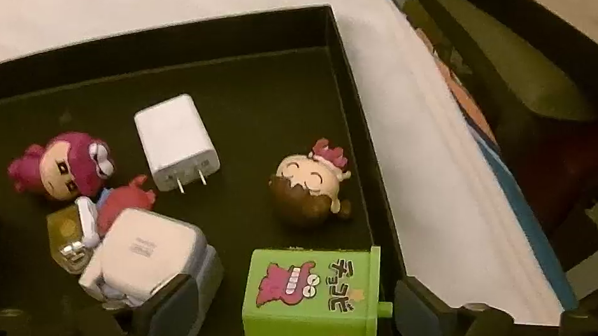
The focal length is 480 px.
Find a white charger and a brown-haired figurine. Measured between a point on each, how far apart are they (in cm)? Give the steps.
White charger: at (181, 153), depth: about 25.0 cm
Brown-haired figurine: at (305, 184), depth: about 22.1 cm
Difference in the image plane: about 6.7 cm
Depth difference = 25.0 - 22.1 = 2.9 cm
Distance = sqrt(difference in the image plane^2 + depth difference^2) = sqrt(6.7^2 + 2.9^2) = 7.3 cm
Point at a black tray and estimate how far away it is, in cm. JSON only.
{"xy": [269, 81], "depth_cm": 30.7}
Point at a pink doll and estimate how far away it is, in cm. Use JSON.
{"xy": [75, 165], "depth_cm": 23.6}
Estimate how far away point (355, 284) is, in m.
0.167
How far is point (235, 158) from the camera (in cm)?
27.0
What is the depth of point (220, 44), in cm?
31.6
